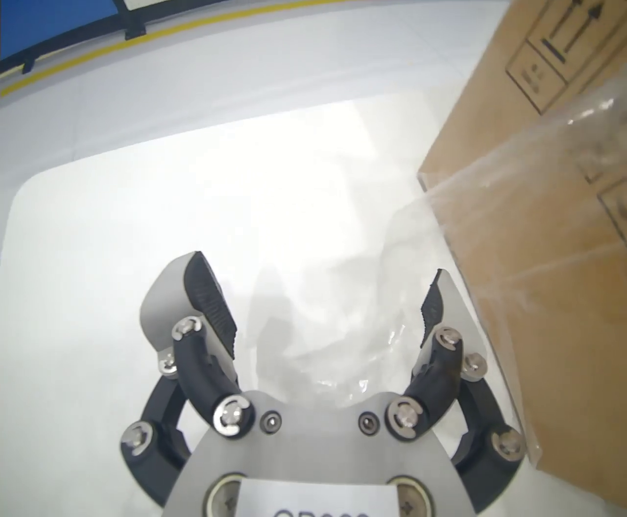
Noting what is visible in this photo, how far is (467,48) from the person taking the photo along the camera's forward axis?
1335 millimetres

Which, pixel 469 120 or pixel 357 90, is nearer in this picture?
pixel 469 120

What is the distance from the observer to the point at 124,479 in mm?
131

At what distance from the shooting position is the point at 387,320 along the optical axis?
0.554ft

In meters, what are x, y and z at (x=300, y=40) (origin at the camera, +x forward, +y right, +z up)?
(1.292, -0.117, 1.265)

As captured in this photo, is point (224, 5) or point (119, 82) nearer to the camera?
point (119, 82)

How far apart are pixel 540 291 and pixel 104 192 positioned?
1.089ft

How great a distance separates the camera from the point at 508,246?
5.19 inches

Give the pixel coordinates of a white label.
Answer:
[314,500]

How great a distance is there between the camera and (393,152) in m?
0.23

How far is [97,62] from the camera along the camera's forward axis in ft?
3.98

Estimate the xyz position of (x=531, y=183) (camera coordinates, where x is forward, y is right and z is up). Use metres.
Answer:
(0.109, 0.104, 0.037)

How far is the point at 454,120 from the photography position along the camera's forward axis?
0.507 ft

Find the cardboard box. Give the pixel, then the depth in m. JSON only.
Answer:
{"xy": [539, 234], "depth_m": 0.111}

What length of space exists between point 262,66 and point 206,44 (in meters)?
0.41

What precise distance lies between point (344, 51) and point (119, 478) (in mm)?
1743

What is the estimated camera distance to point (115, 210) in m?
0.20

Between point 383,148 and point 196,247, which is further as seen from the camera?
point 383,148

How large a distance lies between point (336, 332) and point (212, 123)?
47.78 inches
